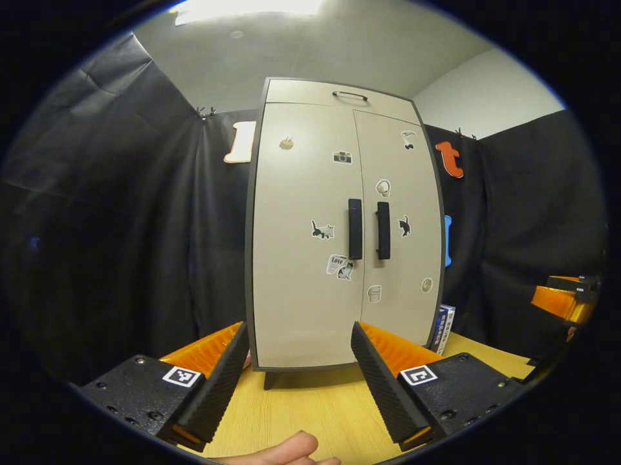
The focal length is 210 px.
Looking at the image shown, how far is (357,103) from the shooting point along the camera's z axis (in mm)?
474

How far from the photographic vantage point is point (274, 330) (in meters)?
0.387

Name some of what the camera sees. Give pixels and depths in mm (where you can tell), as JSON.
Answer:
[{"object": "shoe cabinet", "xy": [337, 238], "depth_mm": 427}, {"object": "wooden table", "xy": [312, 407]}, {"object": "small handle", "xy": [350, 95], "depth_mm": 475}]

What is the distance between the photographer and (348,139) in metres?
0.456

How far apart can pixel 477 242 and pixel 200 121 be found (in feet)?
5.723

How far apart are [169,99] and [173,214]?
585mm

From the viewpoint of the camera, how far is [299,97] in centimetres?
45.4

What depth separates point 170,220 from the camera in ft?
2.389

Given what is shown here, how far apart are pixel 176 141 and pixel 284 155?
26.46 inches

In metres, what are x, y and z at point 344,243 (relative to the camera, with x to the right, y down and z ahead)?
(0.071, 0.025, 0.429)

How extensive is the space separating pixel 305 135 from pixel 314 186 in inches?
5.93

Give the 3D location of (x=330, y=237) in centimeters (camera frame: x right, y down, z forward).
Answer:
(4.1, 1.3, 42.4)

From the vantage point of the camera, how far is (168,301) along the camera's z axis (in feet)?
2.148

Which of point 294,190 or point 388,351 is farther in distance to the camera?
point 294,190

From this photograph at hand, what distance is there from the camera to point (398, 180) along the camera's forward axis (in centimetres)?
46.4

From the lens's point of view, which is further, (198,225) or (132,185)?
(198,225)

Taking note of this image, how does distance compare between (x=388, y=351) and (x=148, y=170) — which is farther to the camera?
(x=148, y=170)

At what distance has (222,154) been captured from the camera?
3.022 feet
